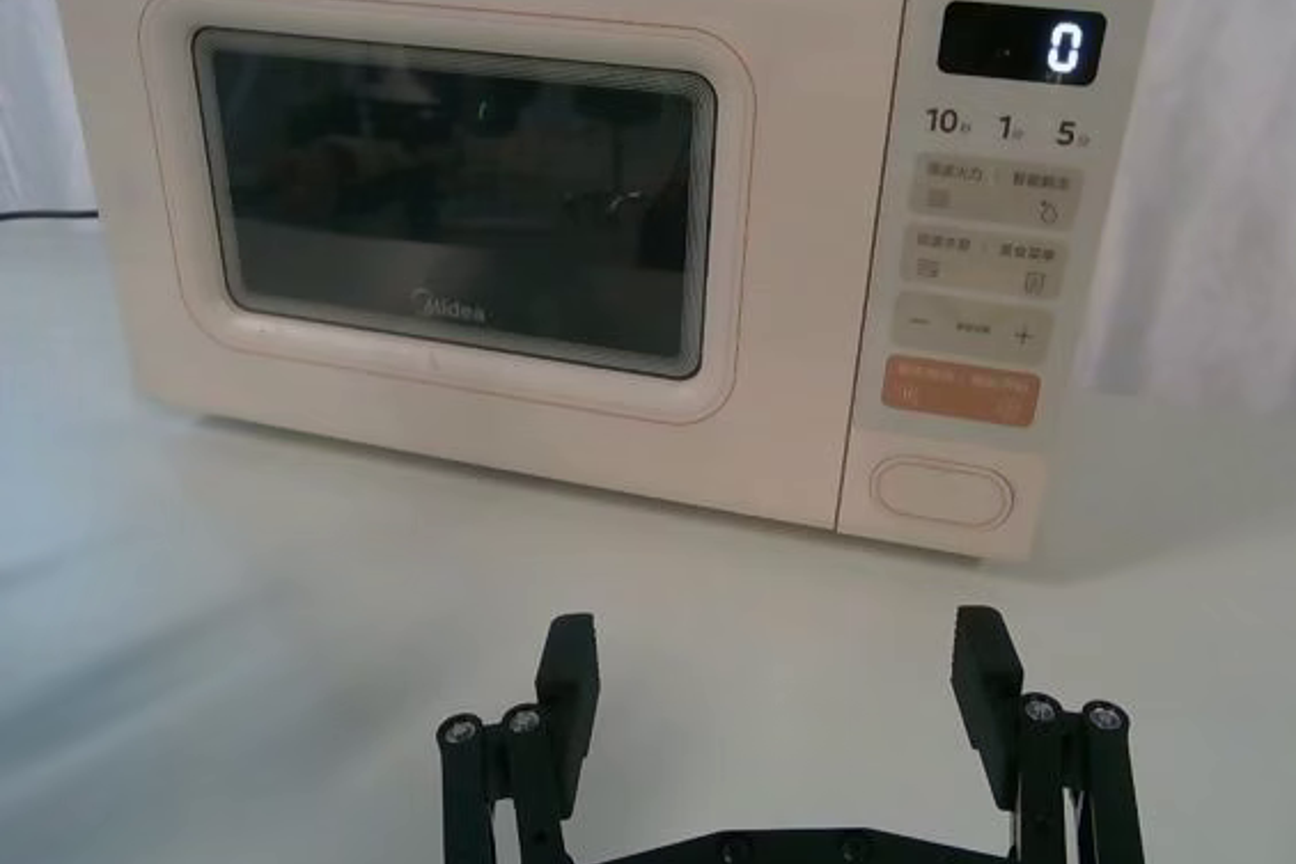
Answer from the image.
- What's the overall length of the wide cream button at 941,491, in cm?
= 5.9
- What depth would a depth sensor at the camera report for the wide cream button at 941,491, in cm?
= 36.9
